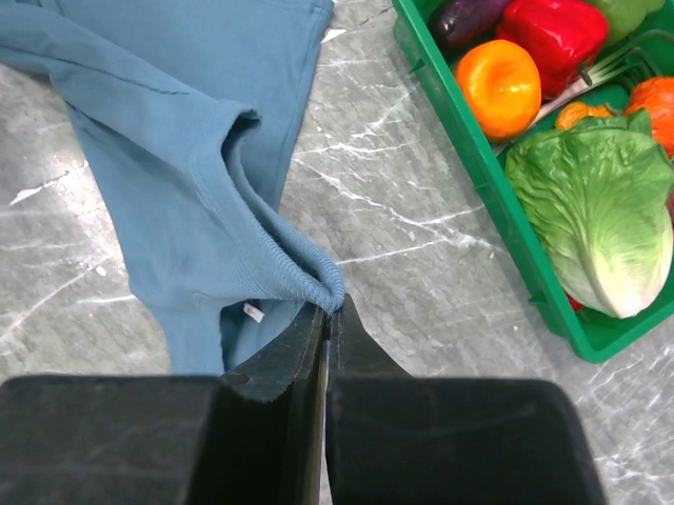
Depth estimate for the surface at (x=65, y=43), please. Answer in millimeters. 311 millimetres.
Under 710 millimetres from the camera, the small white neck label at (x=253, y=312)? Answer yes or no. Yes.
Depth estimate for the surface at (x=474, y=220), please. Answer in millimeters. 405 millimetres.
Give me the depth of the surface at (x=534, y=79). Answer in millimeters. 350 millimetres.
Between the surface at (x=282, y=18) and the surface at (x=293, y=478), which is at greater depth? The surface at (x=282, y=18).
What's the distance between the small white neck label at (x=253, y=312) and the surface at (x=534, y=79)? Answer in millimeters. 308 millimetres.
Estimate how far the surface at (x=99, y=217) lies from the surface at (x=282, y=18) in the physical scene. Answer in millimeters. 239 millimetres.
